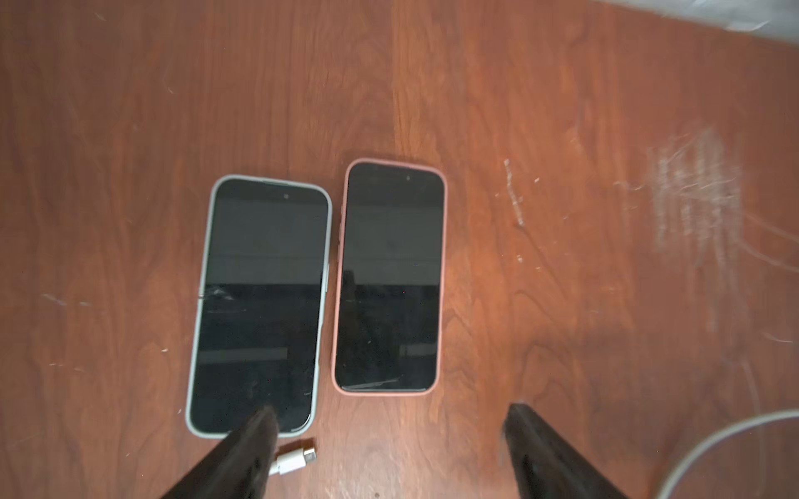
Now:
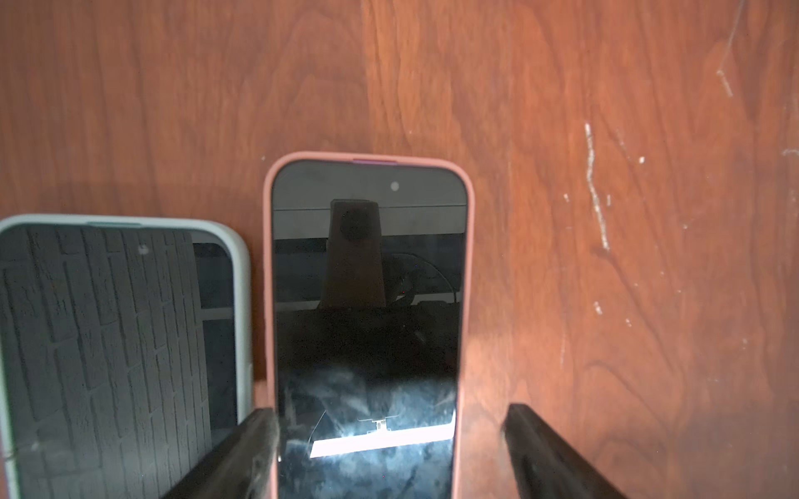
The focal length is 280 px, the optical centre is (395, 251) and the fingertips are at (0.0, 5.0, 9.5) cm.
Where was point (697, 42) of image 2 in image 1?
[559, 126]
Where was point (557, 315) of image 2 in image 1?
[496, 260]
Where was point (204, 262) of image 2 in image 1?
[314, 205]
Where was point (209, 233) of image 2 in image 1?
[318, 191]
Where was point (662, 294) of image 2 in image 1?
[556, 254]
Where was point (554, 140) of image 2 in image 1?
[489, 166]
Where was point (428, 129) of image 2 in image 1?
[424, 155]
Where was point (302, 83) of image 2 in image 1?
[363, 130]
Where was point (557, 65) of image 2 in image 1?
[488, 131]
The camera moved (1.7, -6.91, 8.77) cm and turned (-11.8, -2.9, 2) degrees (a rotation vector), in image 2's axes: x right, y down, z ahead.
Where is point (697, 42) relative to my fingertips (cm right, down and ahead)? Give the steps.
In image 1: (559, 126)
Lens distortion: small
Corrected for the turn = (559, 126) rotated by (11.8, 2.9, -2) degrees = (596, 35)
Shift in x = 596 - 697 = -101 px
Pixels from centre = 596 - 395 = 201 px
Depth = (focal length * move right - pixels from centre * move ahead) / shift = (280 * 1.7 - 201 * 8.77) / (-101) = (476 - 1762.77) / (-101) = -1286.77 / (-101) = 12.7 cm
Right of the camera: about 13.8 cm
Down from the camera: about -9.0 cm
Offset = (right, down, depth) - fingertips = (13.8, -9.0, 12.7) - (0.0, 5.0, 9.5) = (13.8, -14.0, 3.2) cm
Between the fingers? no
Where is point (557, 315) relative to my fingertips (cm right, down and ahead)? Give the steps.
In image 1: (496, 260)
Lens distortion: small
Corrected for the turn = (496, 260) rotated by (11.8, 2.9, -2) degrees = (513, 197)
Shift in y = 197 - 315 = -118 px
Pixels from centre = 197 - 251 = -54 px
Depth = (focal length * move down - pixels from centre * move ahead) / shift = (280 * (-6.91) - (-54) * 8.77) / (-118) = (-1934.8 - (-473.58)) / (-118) = -1461.22 / (-118) = 12.4 cm
Right of the camera: about 7.2 cm
Down from the camera: about 2.6 cm
Offset = (right, down, depth) - fingertips = (7.2, 2.6, 12.4) - (0.0, 5.0, 9.5) = (7.2, -2.4, 2.9) cm
Between the fingers? no
